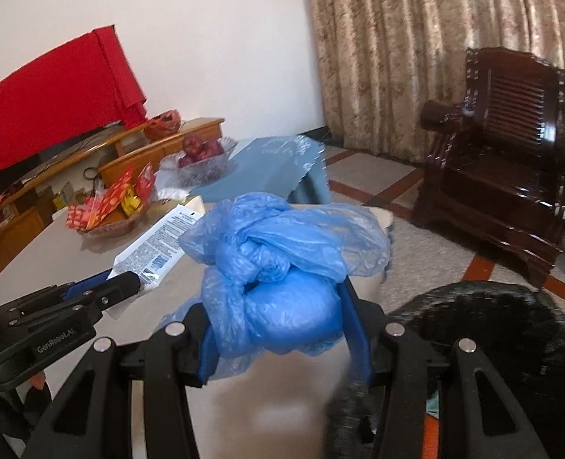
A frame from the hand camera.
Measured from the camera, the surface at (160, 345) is 67mm away.
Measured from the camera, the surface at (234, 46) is 1626mm away.
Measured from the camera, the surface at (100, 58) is 888mm away.
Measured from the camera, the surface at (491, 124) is 992mm away.
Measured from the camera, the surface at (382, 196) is 1473mm away.
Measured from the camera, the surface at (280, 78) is 2006mm away.
